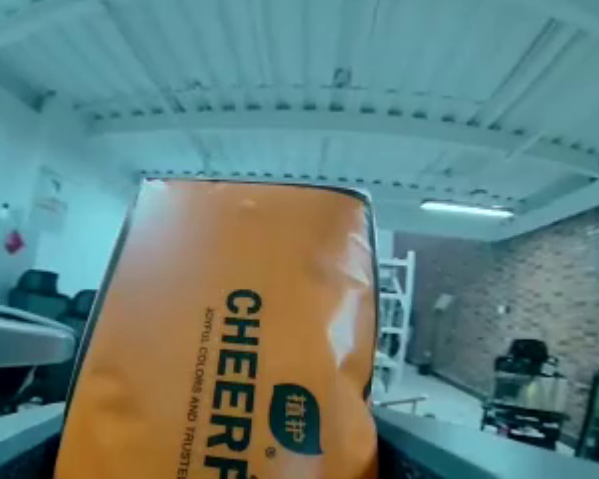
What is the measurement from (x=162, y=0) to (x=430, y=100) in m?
3.17

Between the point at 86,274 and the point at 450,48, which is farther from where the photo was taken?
the point at 86,274

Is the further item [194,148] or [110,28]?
[194,148]

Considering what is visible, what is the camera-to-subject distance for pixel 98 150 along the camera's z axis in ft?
13.71

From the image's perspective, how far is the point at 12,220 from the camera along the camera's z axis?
2.05m

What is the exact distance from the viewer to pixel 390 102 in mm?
3748

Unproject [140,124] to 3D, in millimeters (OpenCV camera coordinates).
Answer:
(-2254, -1763, 3877)

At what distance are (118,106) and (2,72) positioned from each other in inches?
65.47

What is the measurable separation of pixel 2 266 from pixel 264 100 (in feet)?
11.87

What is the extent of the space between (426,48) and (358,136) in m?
1.46

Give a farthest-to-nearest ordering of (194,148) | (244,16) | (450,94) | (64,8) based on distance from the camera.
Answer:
(194,148) > (450,94) > (244,16) > (64,8)

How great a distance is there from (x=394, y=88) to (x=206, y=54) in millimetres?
2178

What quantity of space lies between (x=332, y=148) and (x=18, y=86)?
4713 millimetres

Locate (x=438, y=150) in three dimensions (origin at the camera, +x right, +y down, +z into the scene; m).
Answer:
(2.235, -1.394, 4.775)

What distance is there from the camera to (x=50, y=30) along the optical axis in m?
2.09

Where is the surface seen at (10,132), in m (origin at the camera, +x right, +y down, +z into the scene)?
(-3.432, -1.443, 2.508)

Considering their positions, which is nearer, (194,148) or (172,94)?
(172,94)

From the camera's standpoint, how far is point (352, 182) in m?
6.29

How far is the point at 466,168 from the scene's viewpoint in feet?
17.19

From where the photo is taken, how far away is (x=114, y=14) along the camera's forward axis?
7.110 feet

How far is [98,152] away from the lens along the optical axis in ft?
13.72

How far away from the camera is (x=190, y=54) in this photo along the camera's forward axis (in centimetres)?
288.5

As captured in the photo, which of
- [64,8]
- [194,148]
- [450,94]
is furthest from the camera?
[194,148]
